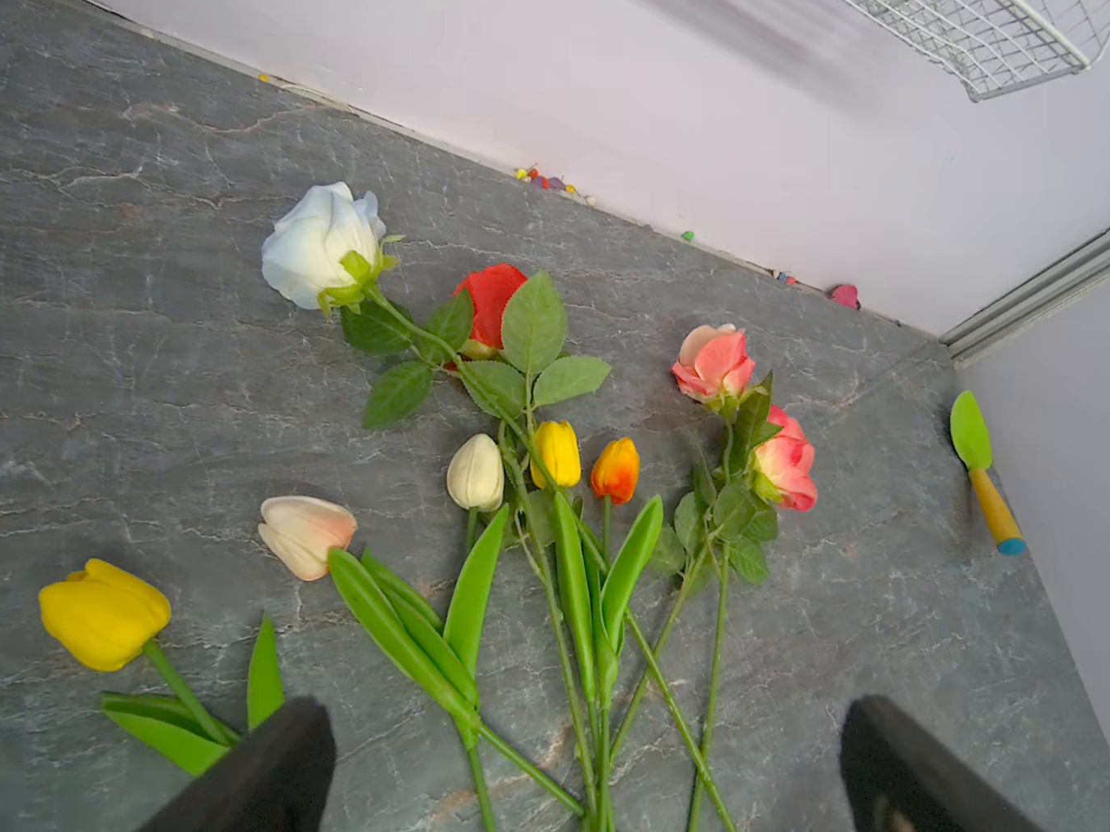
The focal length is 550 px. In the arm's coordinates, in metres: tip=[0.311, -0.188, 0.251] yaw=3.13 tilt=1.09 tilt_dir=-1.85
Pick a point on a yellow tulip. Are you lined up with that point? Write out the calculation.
Yellow tulip: at (105, 610)
Spot straight below the gripper: (363, 764)
Error right in the image ≈ -0.120 m
Error up in the image ≈ 0.051 m
Image right, in the arm's axes = (cos(yaw), sin(yaw)) = (cos(3.13), sin(3.13)) = (-1.000, 0.012)
Image up, in the arm's axes = (-sin(yaw), cos(yaw)) = (-0.012, -1.000)
Move = error right × image right + error up × image up = -0.120 × (-1.000, 0.012) + 0.051 × (-0.012, -1.000) = (0.119, -0.052) m
Target = tip + move = (0.311, -0.188) + (0.119, -0.052) = (0.430, -0.240) m
Length of the move = √(0.119² + (-0.052)²) = 0.130 m
Lined up (within 0.02 m)? 0.130 ≥ 0.02, so no
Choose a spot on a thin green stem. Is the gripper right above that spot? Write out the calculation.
Thin green stem: at (704, 773)
Spot straight below the gripper: (363, 764)
Error right in the image ≈ 0.200 m
Error up in the image ≈ -0.005 m
Image right, in the arm's axes = (cos(yaw), sin(yaw)) = (cos(3.13), sin(3.13)) = (-1.000, 0.012)
Image up, in the arm's axes = (-sin(yaw), cos(yaw)) = (-0.012, -1.000)
Move = error right × image right + error up × image up = 0.200 × (-1.000, 0.012) + (-0.005) × (-0.012, -1.000) = (-0.200, 0.007) m
Target = tip + move = (0.311, -0.188) + (-0.200, 0.007) = (0.111, -0.181) m
Length of the move = √((-0.200)² + 0.007²) = 0.200 m
Lined up (within 0.02 m)? 0.200 ≥ 0.02, so no
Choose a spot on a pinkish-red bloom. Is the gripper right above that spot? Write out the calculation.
Pinkish-red bloom: at (786, 456)
Spot straight below the gripper: (363, 764)
Error right in the image ≈ 0.280 m
Error up in the image ≈ 0.199 m
Image right, in the arm's axes = (cos(yaw), sin(yaw)) = (cos(3.13), sin(3.13)) = (-1.000, 0.012)
Image up, in the arm's axes = (-sin(yaw), cos(yaw)) = (-0.012, -1.000)
Move = error right × image right + error up × image up = 0.280 × (-1.000, 0.012) + 0.199 × (-0.012, -1.000) = (-0.282, -0.196) m
Target = tip + move = (0.311, -0.188) + (-0.282, -0.196) = (0.029, -0.384) m
Length of the move = √((-0.282)² + (-0.196)²) = 0.343 m
Lined up (within 0.02 m)? 0.343 ≥ 0.02, so no
